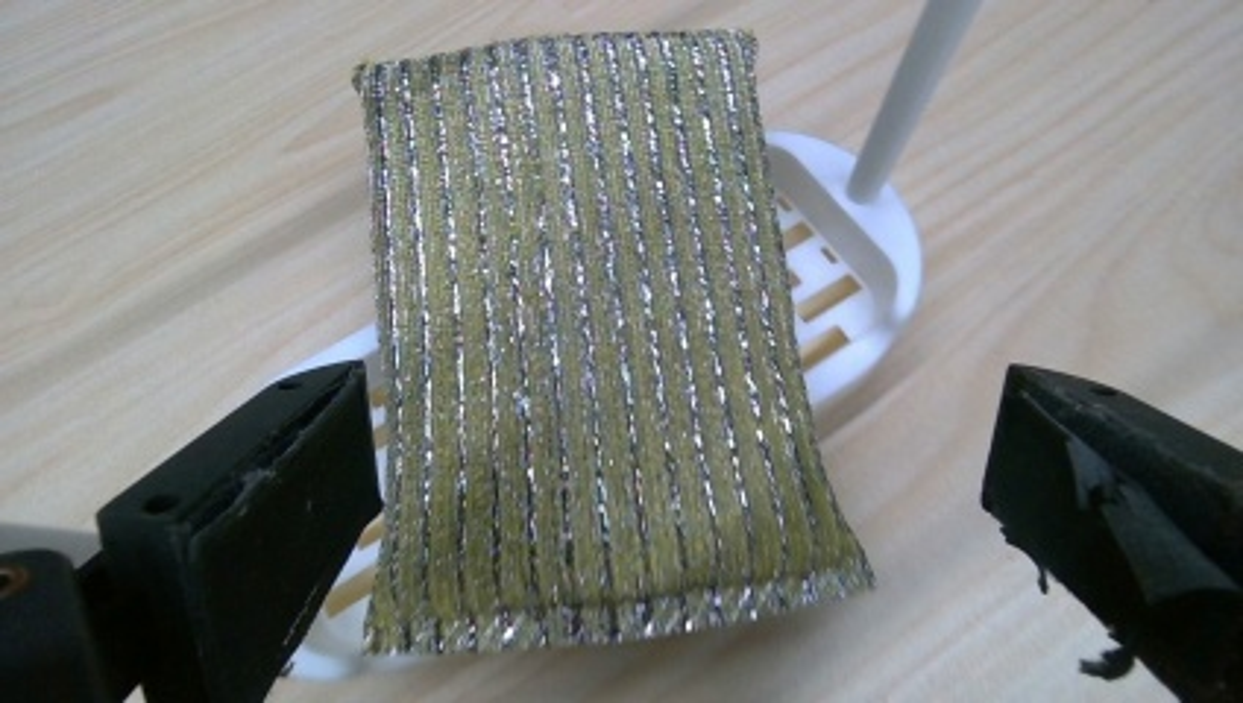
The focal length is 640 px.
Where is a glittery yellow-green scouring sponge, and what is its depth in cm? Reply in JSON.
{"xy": [611, 511], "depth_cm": 11.6}
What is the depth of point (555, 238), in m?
0.130
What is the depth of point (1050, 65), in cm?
18.9
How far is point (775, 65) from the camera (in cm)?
19.5
